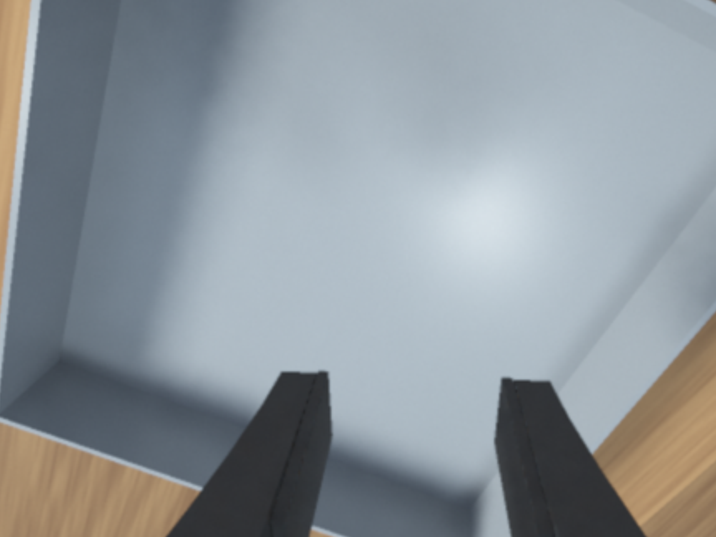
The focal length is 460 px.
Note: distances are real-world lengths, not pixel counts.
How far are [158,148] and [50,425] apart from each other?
0.111 m

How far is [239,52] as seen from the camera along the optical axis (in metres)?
0.140

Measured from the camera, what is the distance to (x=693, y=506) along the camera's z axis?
0.206 meters

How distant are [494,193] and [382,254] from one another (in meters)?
0.045

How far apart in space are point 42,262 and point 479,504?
7.77 inches

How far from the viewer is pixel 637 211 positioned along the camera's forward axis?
0.144 meters

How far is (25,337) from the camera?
0.177m

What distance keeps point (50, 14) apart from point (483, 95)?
0.378 feet

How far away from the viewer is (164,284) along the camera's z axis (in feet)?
0.604

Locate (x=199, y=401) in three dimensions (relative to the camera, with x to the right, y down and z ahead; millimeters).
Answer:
(-66, 56, 210)

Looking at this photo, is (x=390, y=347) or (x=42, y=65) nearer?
(x=42, y=65)

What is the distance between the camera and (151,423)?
0.201 metres

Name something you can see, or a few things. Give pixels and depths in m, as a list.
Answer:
- tray (372, 168): 0.151 m

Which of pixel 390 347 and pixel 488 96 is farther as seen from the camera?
pixel 390 347

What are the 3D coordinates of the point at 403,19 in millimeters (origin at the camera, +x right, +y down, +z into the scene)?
(13, -73, 129)

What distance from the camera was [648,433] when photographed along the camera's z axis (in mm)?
190

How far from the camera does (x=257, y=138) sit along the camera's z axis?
0.152m
